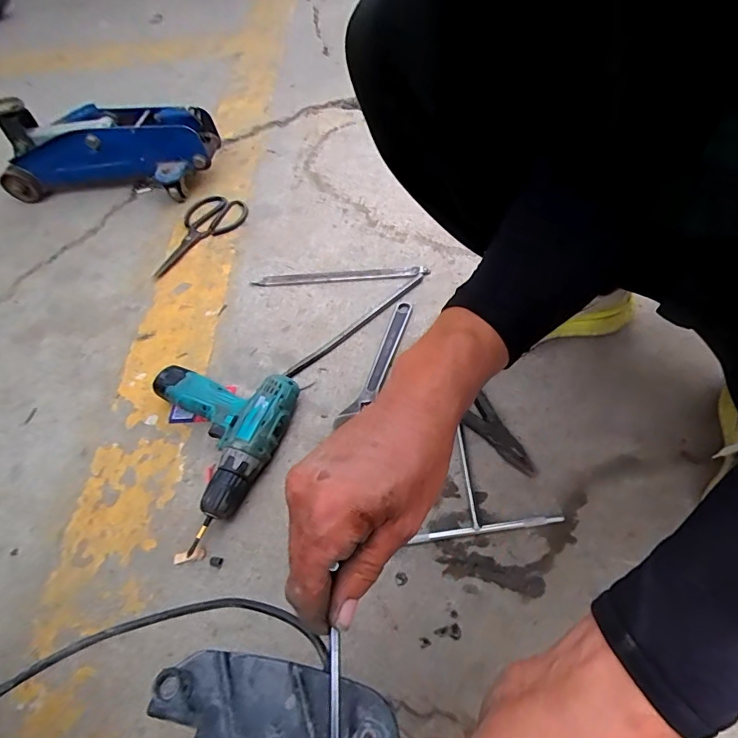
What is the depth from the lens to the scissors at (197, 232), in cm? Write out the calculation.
Opposite edges: (153, 275), (249, 213)
Real size across the view ≈ 21.6 cm
Size in the image = √((249 - 153)² + (275 - 213)²) = 114 px
Focal length ≈ 450 px
Depth = focal length × real size / size in the image = 450 × 21.6 / 114 = 85.3 cm
